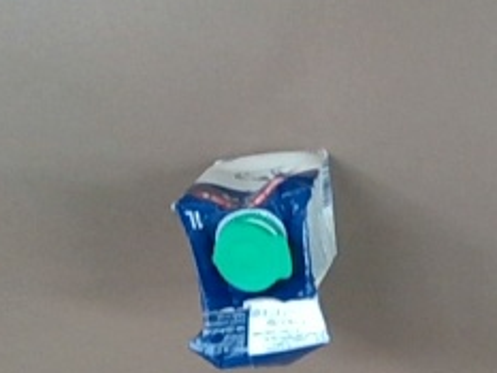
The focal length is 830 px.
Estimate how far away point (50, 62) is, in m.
0.537
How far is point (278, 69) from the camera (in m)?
0.528
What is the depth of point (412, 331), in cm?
54.9
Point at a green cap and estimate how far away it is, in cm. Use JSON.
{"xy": [250, 256], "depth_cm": 34.6}
